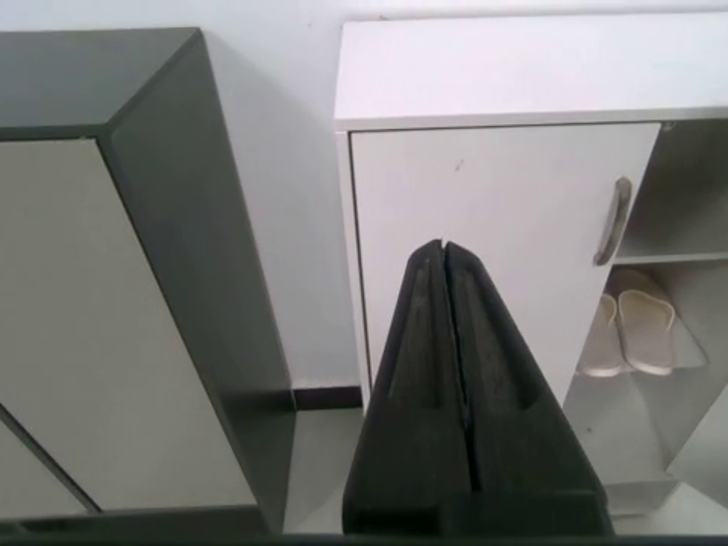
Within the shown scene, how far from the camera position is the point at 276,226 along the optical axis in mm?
725

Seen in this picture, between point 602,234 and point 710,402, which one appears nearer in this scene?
point 602,234

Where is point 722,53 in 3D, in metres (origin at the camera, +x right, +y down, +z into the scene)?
(0.322, -0.197, 0.420)

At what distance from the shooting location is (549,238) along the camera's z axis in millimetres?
417

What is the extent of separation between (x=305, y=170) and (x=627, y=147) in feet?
1.34

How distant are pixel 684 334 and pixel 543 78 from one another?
0.49 metres

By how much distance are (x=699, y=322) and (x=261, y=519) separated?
71.4 cm

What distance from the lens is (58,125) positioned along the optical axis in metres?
0.37

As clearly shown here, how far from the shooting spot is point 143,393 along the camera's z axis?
0.57 m

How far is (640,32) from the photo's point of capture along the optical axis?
0.47m

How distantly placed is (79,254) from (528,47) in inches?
17.14

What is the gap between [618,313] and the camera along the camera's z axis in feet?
2.26

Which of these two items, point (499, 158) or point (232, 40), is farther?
point (232, 40)

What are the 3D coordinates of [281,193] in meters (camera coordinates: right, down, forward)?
(-0.111, -0.108, 0.687)

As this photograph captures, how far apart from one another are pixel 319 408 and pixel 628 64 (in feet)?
2.69

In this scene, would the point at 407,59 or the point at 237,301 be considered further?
the point at 237,301

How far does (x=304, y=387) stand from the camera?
3.223 feet

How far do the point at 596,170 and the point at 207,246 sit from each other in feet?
1.33

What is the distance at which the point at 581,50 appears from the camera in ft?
1.43

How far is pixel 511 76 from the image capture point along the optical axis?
39.7 cm

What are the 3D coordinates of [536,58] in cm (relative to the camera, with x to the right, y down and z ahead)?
(15.1, -18.8, 42.3)
